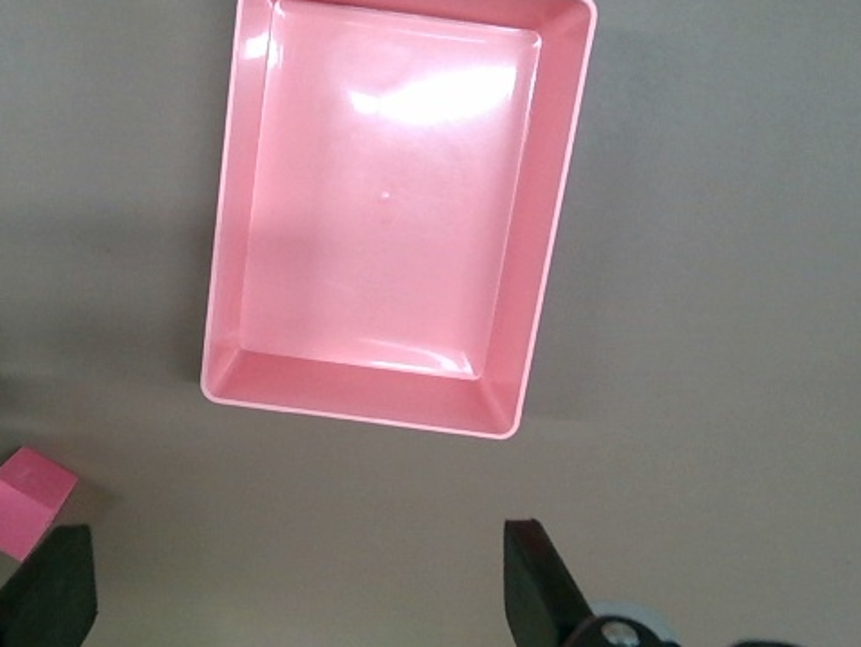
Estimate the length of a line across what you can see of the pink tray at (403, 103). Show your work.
Actual size ~ 24.4 cm
Edge pixels: (222, 174), (557, 218)
Size in the image = sqrt((557 - 222)**2 + (218 - 174)**2) = 338 px
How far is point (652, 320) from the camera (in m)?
0.610
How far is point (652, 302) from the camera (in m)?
0.607
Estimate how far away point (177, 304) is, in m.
0.617
